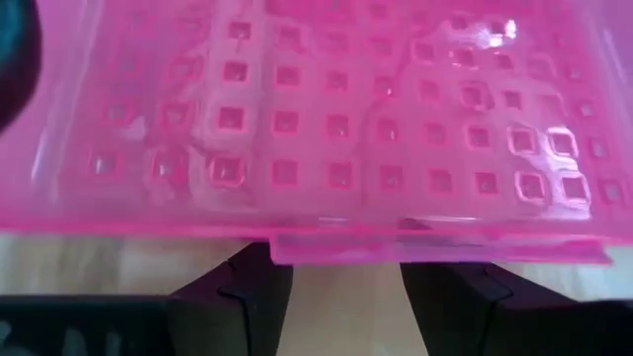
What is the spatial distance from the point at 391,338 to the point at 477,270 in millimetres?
59

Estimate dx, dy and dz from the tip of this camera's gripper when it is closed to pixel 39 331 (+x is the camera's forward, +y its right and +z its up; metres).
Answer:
(-0.074, -0.041, 0.002)

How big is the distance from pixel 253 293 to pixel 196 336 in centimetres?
2.2

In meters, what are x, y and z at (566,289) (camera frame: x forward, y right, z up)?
(0.128, 0.100, -0.043)

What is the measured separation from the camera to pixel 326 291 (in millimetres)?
115

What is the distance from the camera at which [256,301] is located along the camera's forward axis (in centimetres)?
6.5

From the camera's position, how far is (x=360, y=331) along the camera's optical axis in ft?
0.372

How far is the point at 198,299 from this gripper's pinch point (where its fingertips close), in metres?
0.061

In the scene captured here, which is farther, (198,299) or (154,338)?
(198,299)

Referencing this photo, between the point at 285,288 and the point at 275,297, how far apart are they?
0.010 m

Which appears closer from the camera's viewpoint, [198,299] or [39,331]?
[39,331]

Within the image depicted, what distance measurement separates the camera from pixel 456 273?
6.8 cm

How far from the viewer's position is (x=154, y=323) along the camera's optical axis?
3.5 cm

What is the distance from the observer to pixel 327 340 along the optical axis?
0.364 ft

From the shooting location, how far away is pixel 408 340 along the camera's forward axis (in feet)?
0.378

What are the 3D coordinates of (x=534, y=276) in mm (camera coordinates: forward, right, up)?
(126, 86, -38)

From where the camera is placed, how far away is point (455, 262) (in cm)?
7.4

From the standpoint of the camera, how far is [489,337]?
0.058m

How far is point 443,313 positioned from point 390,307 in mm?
45

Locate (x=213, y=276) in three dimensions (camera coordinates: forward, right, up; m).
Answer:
(0.068, -0.022, -0.020)

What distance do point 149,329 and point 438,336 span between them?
68 millimetres
